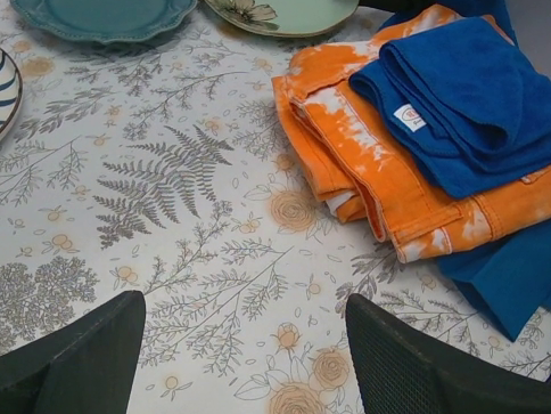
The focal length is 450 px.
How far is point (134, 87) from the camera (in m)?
0.451
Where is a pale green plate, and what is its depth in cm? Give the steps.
Position in the image: (263, 2)
Edges: (207, 3), (358, 3)
Size in pixels = 358 - 207 = 151 px
True size ≈ 18.3 cm
Depth = focal length · true size / size in pixels = 450 · 18.3 / 151 = 54.5 cm
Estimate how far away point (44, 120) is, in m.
0.415
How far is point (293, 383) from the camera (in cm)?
31.5
